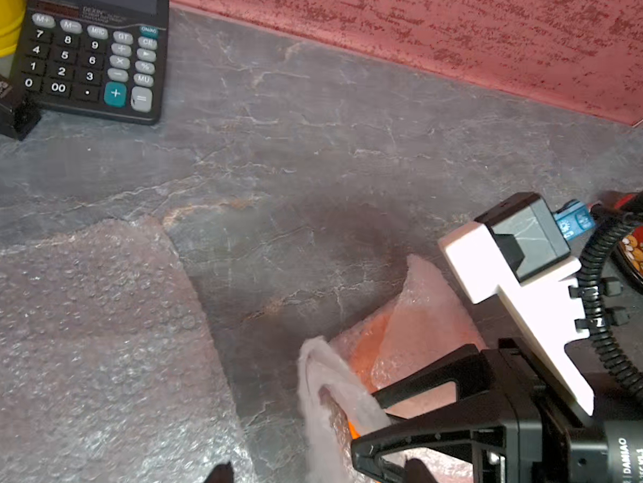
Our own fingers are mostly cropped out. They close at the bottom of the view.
The orange plate located at (x=365, y=344) is located 197 millimeters from the end effector's fingertips.
